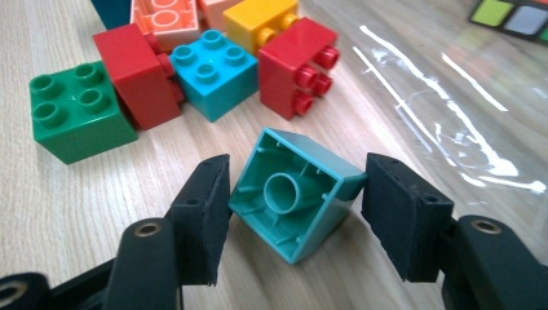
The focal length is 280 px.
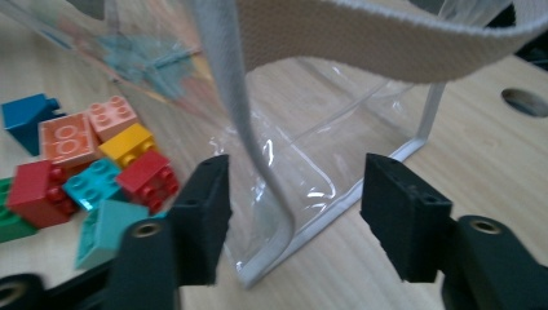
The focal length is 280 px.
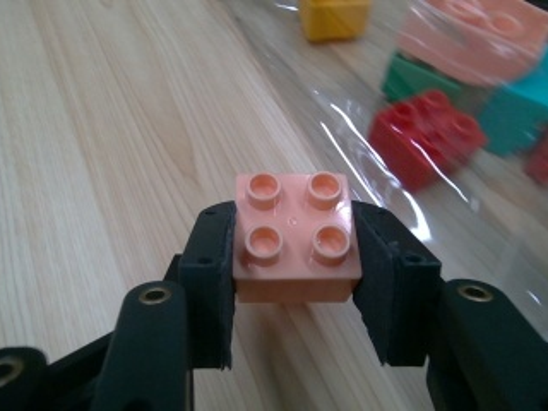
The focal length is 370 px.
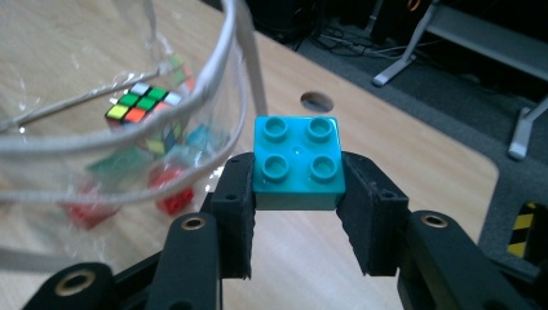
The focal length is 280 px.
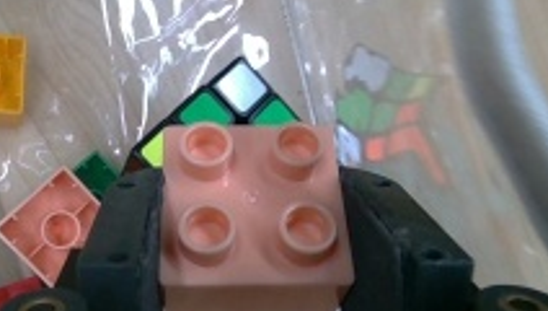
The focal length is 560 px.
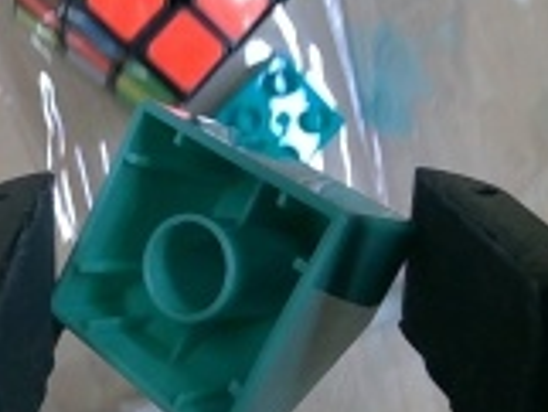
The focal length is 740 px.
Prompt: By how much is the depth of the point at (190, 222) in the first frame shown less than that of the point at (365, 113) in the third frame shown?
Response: 11.1 centimetres

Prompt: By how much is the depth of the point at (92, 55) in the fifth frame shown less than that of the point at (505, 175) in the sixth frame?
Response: 3.8 centimetres

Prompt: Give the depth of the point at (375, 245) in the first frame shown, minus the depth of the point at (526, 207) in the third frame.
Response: -4.4 centimetres

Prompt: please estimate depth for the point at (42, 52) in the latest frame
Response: approximately 21.9 centimetres

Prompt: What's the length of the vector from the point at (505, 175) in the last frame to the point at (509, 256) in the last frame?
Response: approximately 21.7 centimetres

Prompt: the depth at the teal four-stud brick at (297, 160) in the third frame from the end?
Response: approximately 9.4 centimetres

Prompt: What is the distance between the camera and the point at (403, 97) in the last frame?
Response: approximately 26.7 centimetres

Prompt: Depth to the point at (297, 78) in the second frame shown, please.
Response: approximately 31.1 centimetres

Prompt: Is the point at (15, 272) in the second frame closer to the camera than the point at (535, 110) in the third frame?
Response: no

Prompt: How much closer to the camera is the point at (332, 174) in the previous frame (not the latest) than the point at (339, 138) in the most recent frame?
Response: 15.8 centimetres

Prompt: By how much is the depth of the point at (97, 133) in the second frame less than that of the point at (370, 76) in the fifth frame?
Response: 7.4 centimetres

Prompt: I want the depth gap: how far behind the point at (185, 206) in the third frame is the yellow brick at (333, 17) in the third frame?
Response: approximately 4.3 centimetres

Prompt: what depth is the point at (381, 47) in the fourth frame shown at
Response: approximately 201.0 centimetres

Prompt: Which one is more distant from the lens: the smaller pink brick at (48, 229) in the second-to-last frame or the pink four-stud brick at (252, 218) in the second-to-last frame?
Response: the smaller pink brick

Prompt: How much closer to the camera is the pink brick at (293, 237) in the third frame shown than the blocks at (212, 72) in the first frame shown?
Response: 2.9 centimetres

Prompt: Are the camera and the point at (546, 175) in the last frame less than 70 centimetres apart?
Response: yes

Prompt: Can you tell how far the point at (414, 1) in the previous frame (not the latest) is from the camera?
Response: approximately 32.5 centimetres

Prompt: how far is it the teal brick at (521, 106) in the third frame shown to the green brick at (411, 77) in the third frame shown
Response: approximately 4.3 centimetres

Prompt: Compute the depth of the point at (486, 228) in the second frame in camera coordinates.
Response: approximately 6.5 centimetres

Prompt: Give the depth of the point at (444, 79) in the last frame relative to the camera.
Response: approximately 27.3 centimetres

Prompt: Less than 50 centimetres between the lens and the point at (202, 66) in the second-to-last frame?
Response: yes

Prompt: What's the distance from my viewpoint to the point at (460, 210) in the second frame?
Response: approximately 21.4 centimetres

